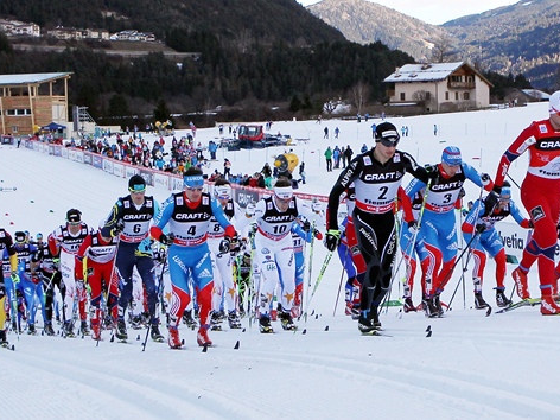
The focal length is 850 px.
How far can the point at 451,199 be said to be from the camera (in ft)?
37.9

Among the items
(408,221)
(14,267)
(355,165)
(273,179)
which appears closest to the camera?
(355,165)

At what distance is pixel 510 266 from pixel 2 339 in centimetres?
1351

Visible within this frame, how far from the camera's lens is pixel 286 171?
49.8 ft

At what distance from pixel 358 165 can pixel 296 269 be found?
15.5 feet

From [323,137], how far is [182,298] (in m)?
55.8

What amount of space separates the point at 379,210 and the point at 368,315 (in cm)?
113

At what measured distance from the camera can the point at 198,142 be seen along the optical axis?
66.0 m

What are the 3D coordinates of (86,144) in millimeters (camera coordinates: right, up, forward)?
(-14078, 4782, 60900)

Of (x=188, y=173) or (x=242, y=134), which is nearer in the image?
(x=188, y=173)

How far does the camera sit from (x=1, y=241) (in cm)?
1296

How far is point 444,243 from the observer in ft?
37.9

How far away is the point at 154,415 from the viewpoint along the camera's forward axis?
20.3 ft

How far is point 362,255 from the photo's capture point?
921 centimetres

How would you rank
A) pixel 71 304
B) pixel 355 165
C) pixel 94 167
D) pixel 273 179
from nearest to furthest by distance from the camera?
pixel 355 165 < pixel 71 304 < pixel 273 179 < pixel 94 167

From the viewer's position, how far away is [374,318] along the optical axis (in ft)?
30.0

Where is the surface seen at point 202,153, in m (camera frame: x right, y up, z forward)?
(-5.38, 3.90, 58.43)

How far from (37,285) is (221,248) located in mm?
7111

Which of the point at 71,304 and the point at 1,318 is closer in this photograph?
the point at 1,318

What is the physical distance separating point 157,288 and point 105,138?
58412 mm

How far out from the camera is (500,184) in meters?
9.88

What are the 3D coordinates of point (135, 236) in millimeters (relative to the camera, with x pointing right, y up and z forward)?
(-2187, -405, 12760)
